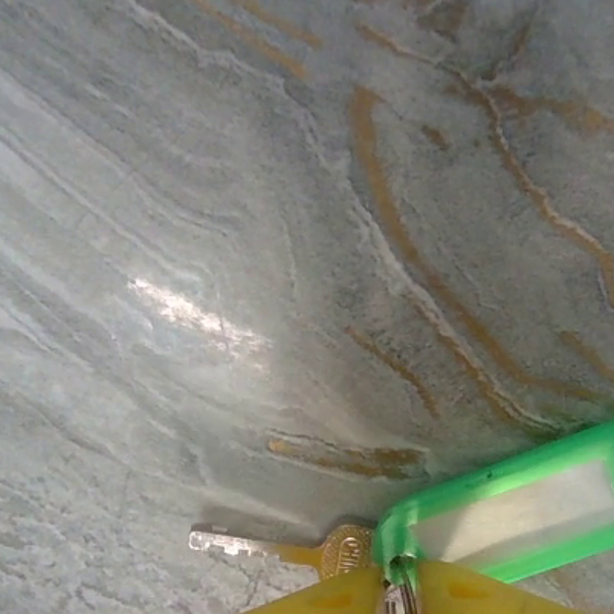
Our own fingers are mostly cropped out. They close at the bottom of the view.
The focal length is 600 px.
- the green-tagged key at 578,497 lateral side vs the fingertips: Right
